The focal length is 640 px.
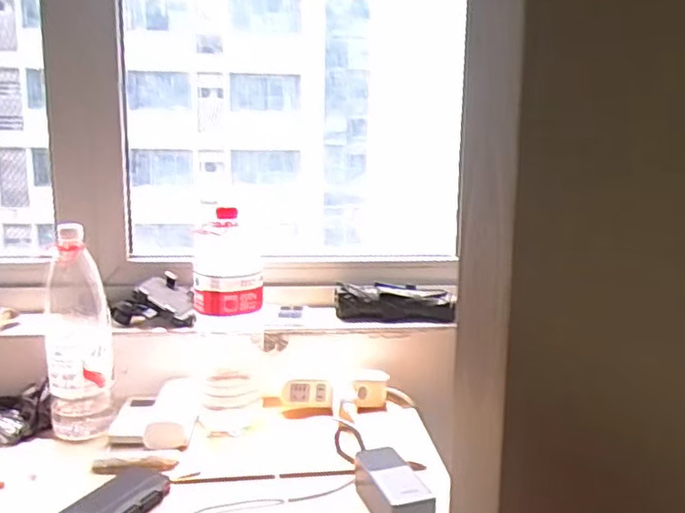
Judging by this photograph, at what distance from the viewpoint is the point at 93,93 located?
1130 millimetres

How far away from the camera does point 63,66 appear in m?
1.08

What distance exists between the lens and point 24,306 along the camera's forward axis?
4.096 feet

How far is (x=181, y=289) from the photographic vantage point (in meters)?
1.10

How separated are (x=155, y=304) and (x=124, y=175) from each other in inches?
10.50

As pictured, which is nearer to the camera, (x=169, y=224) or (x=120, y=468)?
(x=120, y=468)

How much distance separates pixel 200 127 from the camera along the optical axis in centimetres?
121.9

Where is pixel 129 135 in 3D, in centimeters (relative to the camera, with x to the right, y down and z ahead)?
(-38.3, -21.7, 114.9)

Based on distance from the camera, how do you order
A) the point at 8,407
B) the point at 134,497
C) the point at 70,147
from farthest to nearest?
the point at 70,147 → the point at 8,407 → the point at 134,497

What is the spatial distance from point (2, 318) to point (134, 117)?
1.342 ft

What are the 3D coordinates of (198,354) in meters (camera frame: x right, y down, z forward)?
(-0.240, 0.163, 1.063)

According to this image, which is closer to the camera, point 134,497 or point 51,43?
point 134,497

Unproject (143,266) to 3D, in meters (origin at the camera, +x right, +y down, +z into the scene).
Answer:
(-0.358, 0.017, 1.150)

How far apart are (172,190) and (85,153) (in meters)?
0.16

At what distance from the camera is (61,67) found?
1080 millimetres

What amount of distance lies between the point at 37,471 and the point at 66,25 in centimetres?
71.5

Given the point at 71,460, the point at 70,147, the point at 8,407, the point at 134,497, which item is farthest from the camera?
the point at 70,147

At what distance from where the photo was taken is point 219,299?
93.7 centimetres

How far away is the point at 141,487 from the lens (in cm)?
77.8

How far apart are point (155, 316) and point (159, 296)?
0.04 m

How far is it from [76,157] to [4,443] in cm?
48.4

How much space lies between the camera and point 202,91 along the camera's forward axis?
125.0cm
